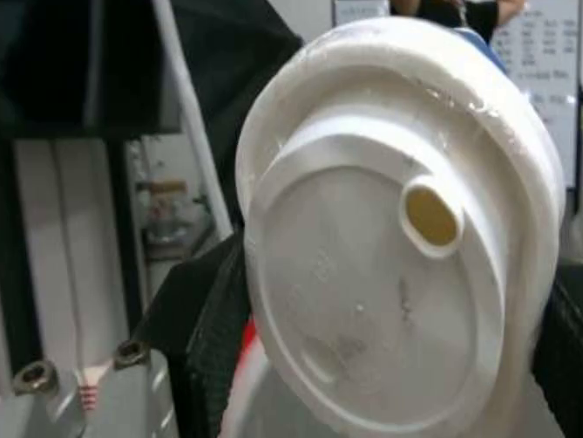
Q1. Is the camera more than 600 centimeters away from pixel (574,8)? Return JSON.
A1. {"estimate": false}

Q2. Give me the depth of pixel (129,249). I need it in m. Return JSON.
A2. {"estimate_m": 1.343}

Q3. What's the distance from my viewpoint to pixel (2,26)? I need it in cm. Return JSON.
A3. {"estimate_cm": 76.4}

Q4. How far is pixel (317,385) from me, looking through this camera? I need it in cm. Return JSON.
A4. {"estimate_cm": 11.7}

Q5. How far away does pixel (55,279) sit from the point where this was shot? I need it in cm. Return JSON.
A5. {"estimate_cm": 94.9}

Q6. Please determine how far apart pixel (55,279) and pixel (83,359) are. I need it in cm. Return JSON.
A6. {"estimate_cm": 20.6}

